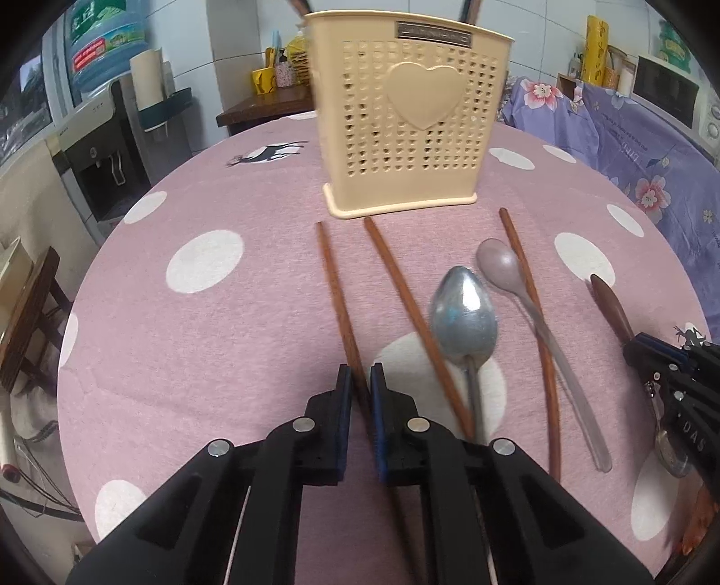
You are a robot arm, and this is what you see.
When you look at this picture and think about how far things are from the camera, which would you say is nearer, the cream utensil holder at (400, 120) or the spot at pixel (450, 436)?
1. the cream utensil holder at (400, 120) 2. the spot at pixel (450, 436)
2
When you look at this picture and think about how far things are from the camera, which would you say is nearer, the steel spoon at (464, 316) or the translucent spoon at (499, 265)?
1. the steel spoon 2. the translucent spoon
1
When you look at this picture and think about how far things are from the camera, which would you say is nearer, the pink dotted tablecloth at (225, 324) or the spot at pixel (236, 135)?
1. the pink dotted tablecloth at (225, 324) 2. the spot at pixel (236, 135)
1
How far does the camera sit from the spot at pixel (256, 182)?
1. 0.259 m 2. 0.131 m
1
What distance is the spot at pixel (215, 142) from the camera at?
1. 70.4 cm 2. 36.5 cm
1
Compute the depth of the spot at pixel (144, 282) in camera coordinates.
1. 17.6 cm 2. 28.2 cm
1
